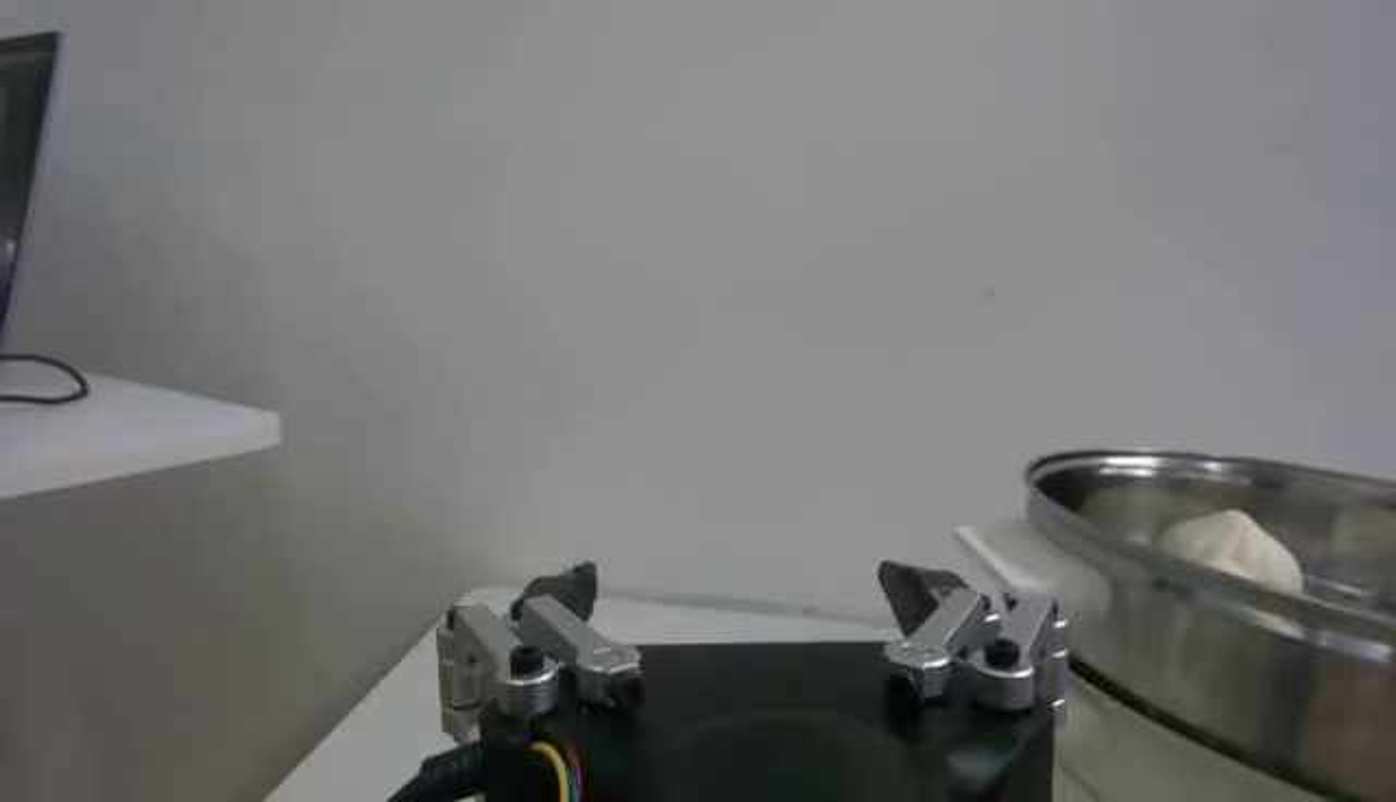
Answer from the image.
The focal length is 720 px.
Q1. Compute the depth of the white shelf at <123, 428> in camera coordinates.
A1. 0.427 metres

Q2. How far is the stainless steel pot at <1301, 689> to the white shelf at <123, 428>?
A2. 0.595 metres

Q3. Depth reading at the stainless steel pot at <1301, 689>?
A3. 0.260 metres

